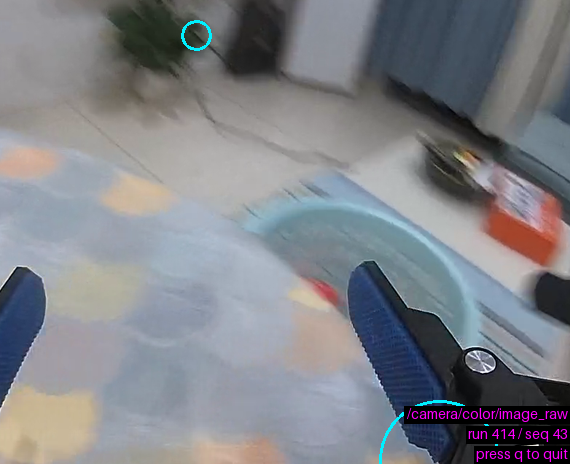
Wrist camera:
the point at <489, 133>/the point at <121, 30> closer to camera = point at <121, 30>
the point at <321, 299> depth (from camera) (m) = 0.30
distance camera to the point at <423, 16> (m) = 2.51
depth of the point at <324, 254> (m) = 0.58
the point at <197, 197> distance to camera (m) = 1.57
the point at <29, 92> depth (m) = 1.62
